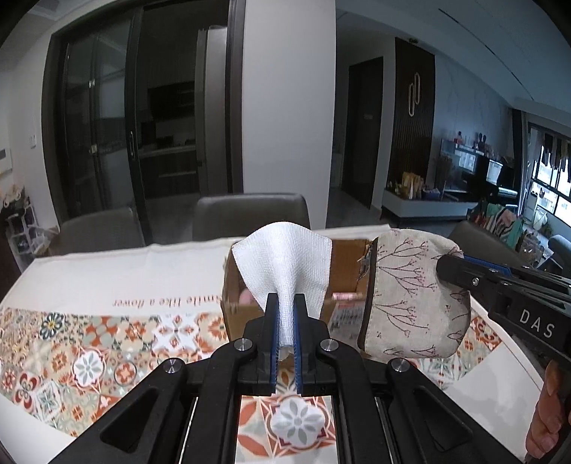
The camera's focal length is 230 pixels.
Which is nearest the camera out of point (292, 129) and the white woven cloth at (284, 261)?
The white woven cloth at (284, 261).
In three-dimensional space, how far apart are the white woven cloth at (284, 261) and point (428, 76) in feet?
Approx. 10.4 ft.
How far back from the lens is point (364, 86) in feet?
Approx. 8.6 ft.
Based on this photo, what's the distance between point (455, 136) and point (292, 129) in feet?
Approx. 8.7 ft.
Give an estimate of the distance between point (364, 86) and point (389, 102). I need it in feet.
Approx. 2.2 ft.
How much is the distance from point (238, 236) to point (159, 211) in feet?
Approx. 8.2 ft.
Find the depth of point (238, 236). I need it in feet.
Approx. 2.3 ft.
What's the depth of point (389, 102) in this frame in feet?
Approx. 7.2 ft.
